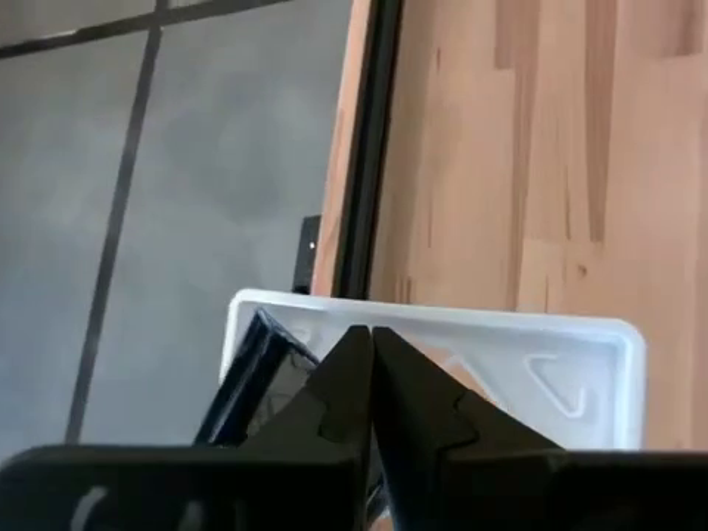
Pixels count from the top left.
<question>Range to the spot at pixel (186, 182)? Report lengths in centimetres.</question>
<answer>151.4 centimetres</answer>
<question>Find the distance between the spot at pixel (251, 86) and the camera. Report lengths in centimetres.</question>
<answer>148.9 centimetres</answer>
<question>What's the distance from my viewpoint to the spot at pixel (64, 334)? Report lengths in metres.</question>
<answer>1.614 metres</answer>
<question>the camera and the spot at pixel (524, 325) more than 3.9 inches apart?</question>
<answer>yes</answer>
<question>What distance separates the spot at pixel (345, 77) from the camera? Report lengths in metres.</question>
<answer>0.359 metres</answer>
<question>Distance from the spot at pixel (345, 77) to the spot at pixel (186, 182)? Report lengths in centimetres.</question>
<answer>127.8 centimetres</answer>
